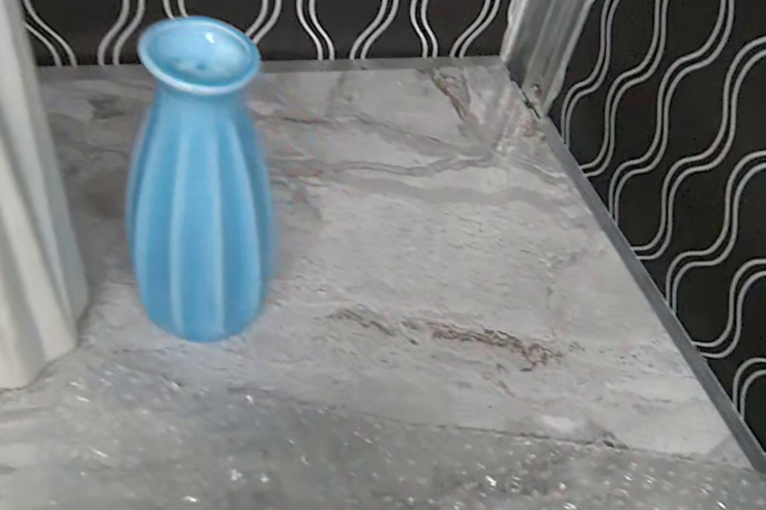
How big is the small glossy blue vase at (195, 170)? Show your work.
True span: about 12.2 cm
Opposite edges: (182, 18), (210, 342)
Apparent span = sqrt((210 - 182)^2 + (342 - 18)^2) = 325 px
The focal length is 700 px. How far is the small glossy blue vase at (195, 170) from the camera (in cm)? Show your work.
Distance from the camera = focal length * true span / apparent span = 700 * 12.2 / 325 = 26.3 cm
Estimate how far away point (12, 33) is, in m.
0.20
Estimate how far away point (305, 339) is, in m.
0.34
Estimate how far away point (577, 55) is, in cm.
54.1
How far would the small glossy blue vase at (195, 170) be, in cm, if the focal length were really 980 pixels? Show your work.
Distance from the camera = focal length * true span / apparent span = 980 * 12.2 / 325 = 36.8 cm
